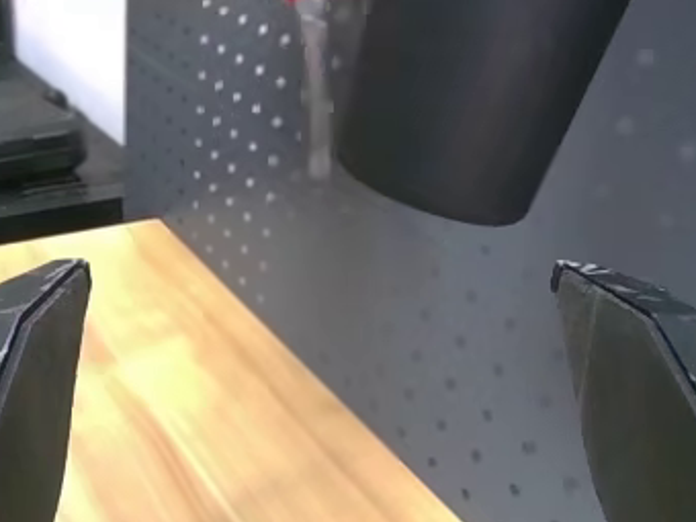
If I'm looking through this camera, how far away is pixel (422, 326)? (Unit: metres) Roughly 0.404 metres from the viewpoint.
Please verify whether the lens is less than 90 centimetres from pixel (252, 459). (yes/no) yes
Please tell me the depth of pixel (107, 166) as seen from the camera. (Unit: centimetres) I'd say 99.7 centimetres.
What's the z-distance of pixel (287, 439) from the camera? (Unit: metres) It's about 0.437 metres away.
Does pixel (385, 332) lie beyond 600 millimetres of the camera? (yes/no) no
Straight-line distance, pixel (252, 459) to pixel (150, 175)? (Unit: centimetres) Approximately 30.3 centimetres.
